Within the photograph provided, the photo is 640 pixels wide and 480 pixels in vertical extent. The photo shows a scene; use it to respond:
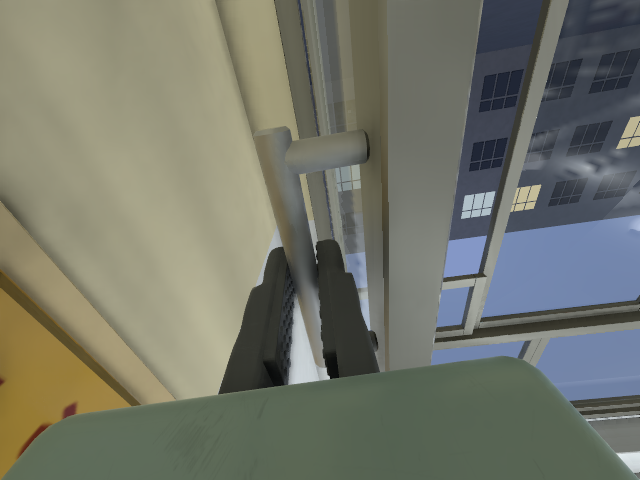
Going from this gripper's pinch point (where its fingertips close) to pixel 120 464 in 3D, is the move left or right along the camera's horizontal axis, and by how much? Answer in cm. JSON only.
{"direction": "left", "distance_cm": 2.1}

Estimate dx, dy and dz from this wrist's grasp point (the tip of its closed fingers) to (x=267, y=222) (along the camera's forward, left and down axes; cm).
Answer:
(38.4, 11.2, -3.8)

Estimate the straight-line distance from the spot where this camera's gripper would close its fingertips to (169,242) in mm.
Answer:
144

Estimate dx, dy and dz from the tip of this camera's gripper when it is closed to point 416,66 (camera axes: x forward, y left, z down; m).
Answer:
(-0.084, -0.030, -0.037)

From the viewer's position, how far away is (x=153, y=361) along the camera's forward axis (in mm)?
170

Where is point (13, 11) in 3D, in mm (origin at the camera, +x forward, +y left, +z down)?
(116, 157, -117)

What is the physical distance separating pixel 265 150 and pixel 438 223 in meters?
0.058

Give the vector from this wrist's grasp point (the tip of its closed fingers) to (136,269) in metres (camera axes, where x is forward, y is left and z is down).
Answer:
(0.032, 0.126, 0.024)

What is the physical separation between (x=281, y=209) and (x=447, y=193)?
0.052m

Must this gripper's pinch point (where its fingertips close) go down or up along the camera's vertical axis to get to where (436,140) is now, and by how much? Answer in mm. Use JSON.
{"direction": "up", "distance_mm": 24}

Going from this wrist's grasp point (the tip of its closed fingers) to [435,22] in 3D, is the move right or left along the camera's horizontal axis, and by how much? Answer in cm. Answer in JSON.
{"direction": "right", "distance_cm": 3.2}

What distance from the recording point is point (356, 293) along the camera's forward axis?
7.6 centimetres

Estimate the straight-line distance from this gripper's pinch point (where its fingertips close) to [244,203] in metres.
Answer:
0.294

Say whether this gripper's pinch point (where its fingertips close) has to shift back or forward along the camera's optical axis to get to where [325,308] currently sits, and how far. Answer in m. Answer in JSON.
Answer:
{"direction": "back", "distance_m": 0.061}

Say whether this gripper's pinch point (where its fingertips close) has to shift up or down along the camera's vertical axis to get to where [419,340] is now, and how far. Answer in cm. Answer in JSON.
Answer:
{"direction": "down", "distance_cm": 4.5}

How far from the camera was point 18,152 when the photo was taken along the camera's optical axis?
11.1 centimetres

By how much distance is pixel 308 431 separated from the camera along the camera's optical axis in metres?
0.033

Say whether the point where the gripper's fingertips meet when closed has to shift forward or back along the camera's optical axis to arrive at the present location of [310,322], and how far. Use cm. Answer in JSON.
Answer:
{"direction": "back", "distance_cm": 2.8}

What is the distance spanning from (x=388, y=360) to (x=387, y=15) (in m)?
0.118

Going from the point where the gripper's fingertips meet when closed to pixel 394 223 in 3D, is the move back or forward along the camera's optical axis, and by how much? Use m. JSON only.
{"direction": "back", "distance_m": 0.065}
